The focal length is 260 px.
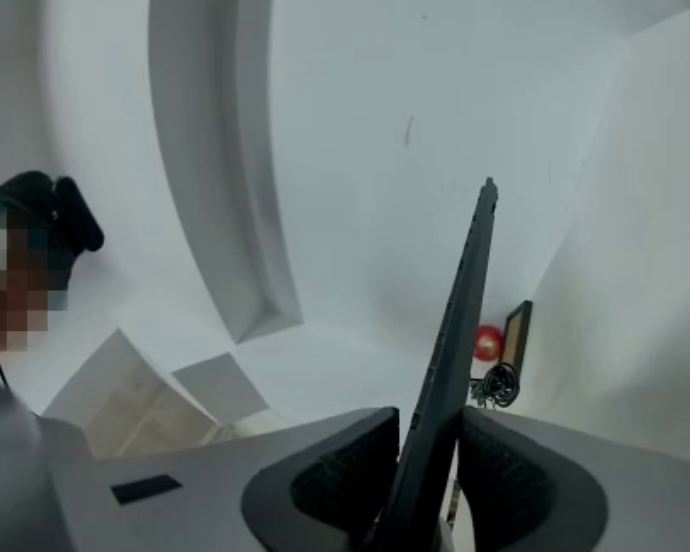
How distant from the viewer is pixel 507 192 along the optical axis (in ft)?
1.058

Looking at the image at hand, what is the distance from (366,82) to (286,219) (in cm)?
31.8

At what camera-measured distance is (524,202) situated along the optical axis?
31.6cm

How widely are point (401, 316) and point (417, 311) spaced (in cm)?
4.4

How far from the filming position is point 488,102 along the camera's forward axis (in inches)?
10.62

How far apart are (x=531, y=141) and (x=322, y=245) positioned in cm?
43.3

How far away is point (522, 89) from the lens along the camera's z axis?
0.236 metres

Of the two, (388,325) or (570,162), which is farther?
(388,325)

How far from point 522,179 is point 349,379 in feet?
2.054

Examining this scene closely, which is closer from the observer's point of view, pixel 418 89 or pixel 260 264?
pixel 418 89

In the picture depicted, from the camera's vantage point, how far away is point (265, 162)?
1.643 feet

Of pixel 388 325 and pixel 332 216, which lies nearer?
pixel 332 216

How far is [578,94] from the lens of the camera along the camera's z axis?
0.198 meters

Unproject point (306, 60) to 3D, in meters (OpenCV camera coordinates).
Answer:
(-0.082, -0.338, 0.353)

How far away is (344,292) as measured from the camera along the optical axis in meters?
0.615

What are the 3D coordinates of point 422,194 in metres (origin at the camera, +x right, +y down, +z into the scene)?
(0.120, -0.134, 0.393)

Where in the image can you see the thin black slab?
[447, 355]

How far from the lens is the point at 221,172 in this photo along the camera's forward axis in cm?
57.3
